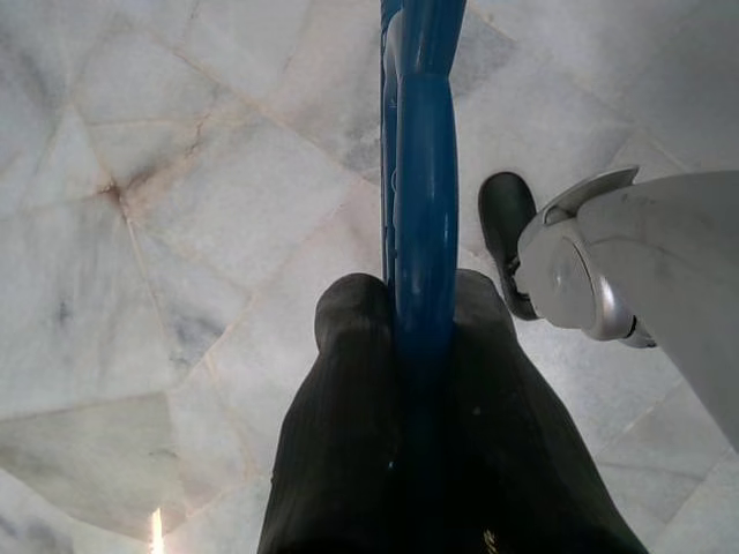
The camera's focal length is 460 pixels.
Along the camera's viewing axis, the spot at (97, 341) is 27.6 inches out.
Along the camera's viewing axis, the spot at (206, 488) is 28.4 inches out.
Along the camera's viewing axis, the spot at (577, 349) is 23.9 inches out.
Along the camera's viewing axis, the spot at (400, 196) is 2.7 inches out.
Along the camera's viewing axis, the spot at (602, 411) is 24.2 inches out.
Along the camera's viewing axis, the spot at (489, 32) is 22.0 inches out.
